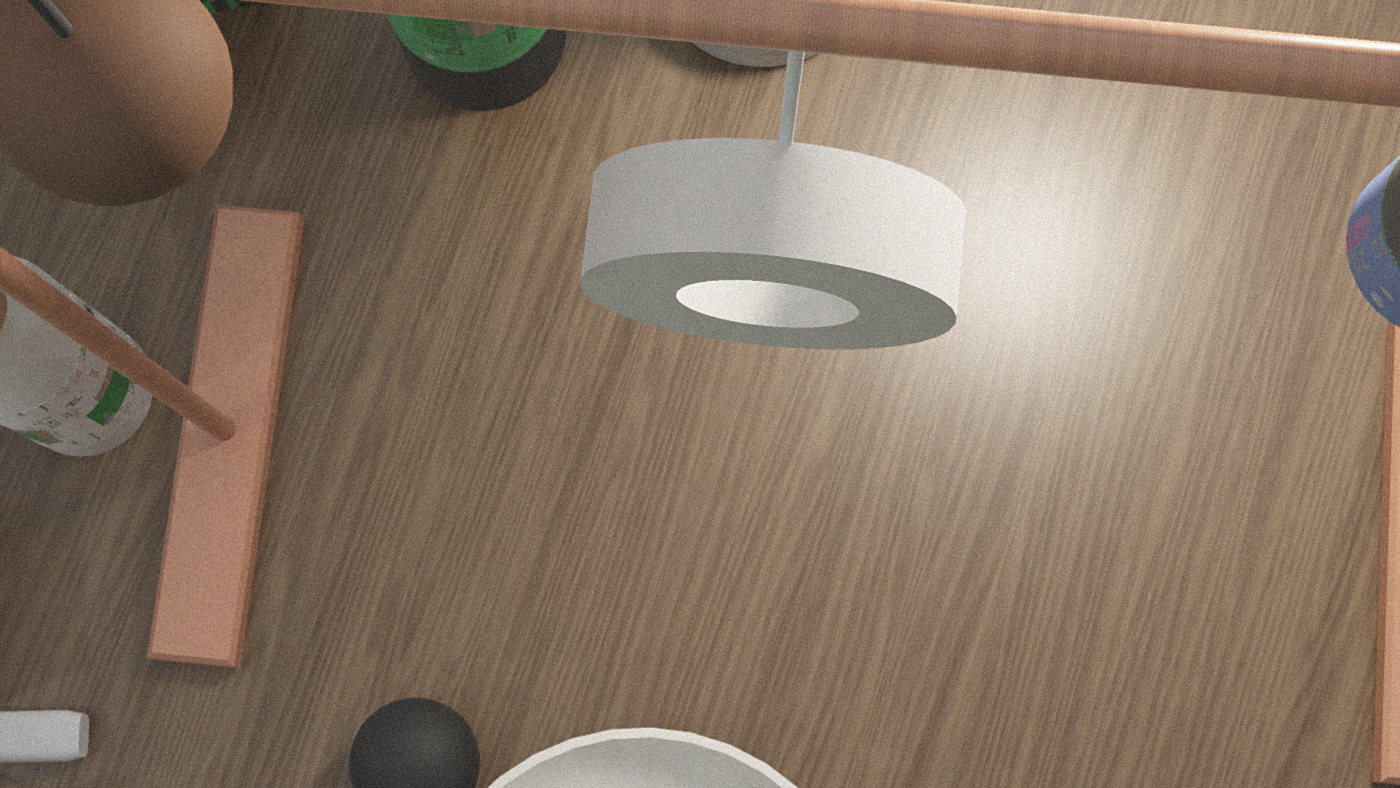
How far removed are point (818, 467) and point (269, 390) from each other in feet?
0.631

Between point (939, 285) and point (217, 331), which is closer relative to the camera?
point (939, 285)

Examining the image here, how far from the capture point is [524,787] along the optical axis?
0.638 meters

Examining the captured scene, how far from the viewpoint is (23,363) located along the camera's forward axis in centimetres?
58.5

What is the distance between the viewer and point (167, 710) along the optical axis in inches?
26.28

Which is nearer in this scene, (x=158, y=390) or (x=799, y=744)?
(x=158, y=390)

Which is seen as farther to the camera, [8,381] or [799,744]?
[799,744]

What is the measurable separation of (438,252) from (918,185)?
400mm

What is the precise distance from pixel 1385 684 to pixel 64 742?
0.443m

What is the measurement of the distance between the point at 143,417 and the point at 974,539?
0.293m

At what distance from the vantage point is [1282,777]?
0.662 m

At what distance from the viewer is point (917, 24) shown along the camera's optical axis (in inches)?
10.17

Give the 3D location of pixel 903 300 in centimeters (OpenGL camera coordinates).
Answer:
(3.4, 1.6, -32.8)

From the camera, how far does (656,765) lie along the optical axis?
645mm

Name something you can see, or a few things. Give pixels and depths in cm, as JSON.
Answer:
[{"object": "ball", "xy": [112, 97], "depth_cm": 29.6}]

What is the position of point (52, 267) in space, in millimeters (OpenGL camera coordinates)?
(-231, 45, -698)

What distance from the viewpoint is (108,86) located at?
0.296 m

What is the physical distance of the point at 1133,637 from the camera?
67.1cm
